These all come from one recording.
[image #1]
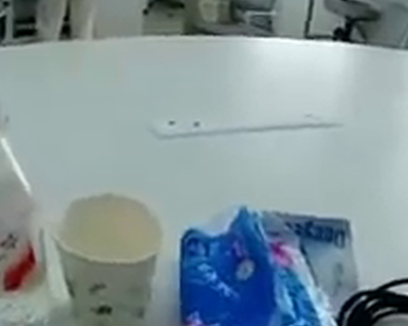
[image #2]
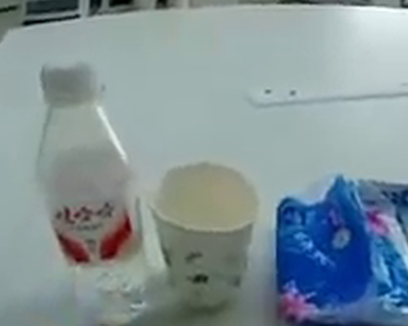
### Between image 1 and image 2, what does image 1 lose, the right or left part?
left

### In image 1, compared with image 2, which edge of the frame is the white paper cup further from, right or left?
right

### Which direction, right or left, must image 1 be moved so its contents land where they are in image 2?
right

